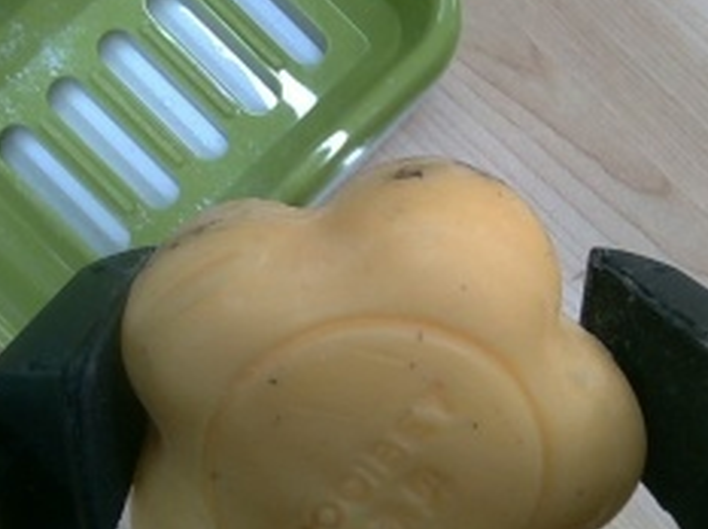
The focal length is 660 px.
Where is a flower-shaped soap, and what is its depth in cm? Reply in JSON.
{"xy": [396, 436], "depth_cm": 6.4}
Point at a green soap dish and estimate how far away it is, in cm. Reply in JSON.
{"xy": [126, 68], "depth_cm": 16.4}
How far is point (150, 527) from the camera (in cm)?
7.3
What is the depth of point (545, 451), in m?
0.066
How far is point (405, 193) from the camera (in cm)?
6.5
